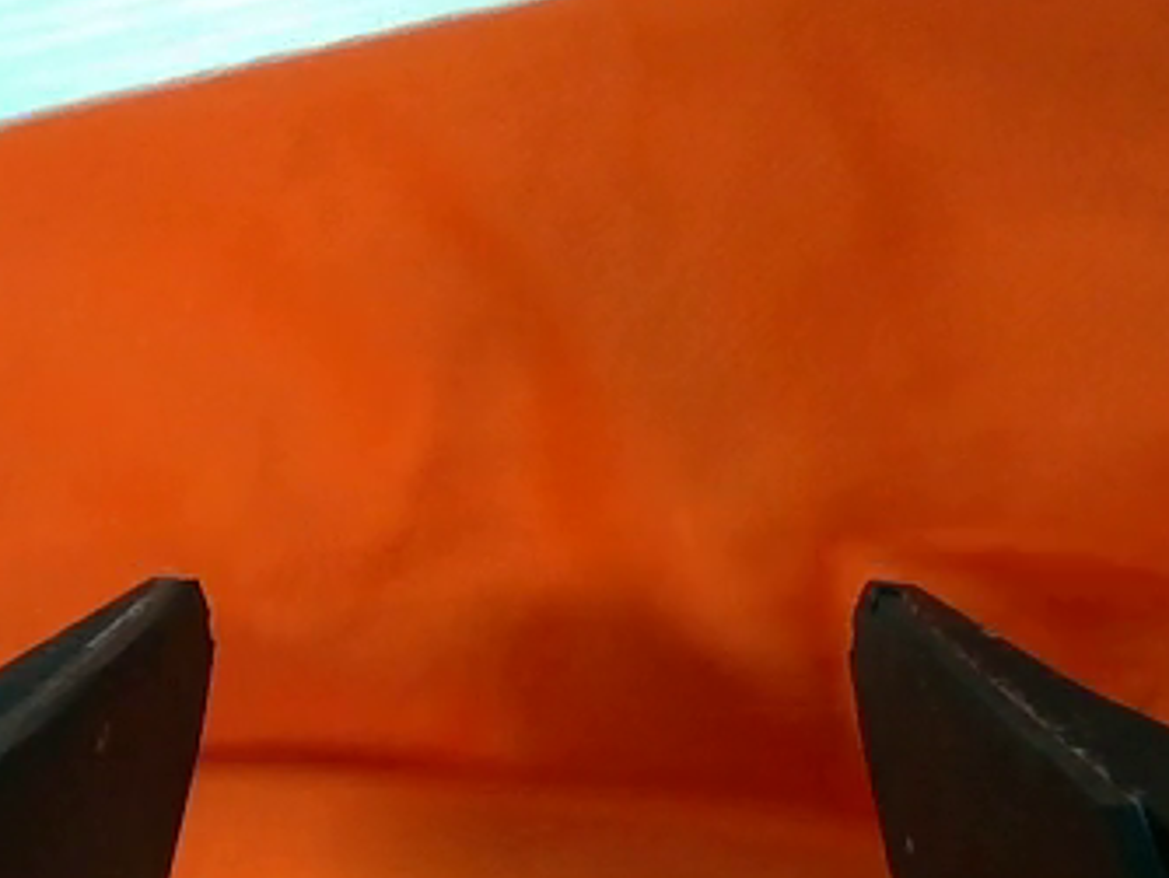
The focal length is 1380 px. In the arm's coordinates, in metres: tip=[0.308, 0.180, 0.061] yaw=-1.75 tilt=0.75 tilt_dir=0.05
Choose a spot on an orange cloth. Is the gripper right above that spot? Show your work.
Orange cloth: at (1107, 267)
Going straight down, the gripper lands at: (597, 527)
Error right in the picture ≈ 0.067 m
Error up in the picture ≈ 0.036 m
Picture right, in the arm's axes = (cos(yaw), sin(yaw)) = (cos(-1.75), sin(-1.75)) = (-0.178, -0.984)
Picture up, in the arm's axes = (-sin(yaw), cos(yaw)) = (0.984, -0.178)
Move = error right · picture right + error up · picture up = 0.067 · (-0.178, -0.984) + 0.036 · (0.984, -0.178) = (0.023, -0.072) m
Goal = tip + move = (0.308, 0.180) + (0.023, -0.072) = (0.331, 0.108) m
Length of the move = √(0.023² + (-0.072)²) = 0.076 m
Lined up (within 0.02 m)? 0.076 ≥ 0.02, so no
